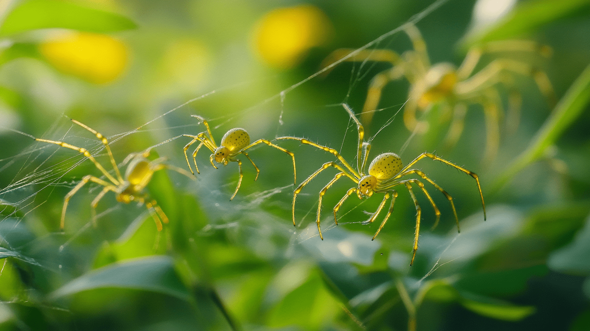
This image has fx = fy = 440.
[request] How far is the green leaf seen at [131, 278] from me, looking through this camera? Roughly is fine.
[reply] I'd estimate 81 mm.
